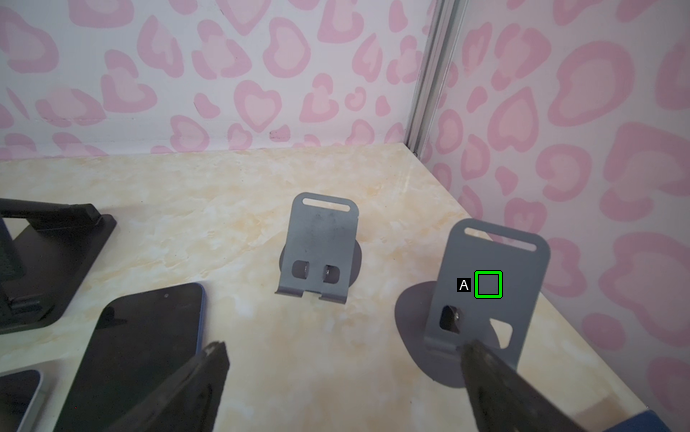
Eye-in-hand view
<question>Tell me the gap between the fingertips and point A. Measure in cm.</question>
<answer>10.9 centimeters</answer>
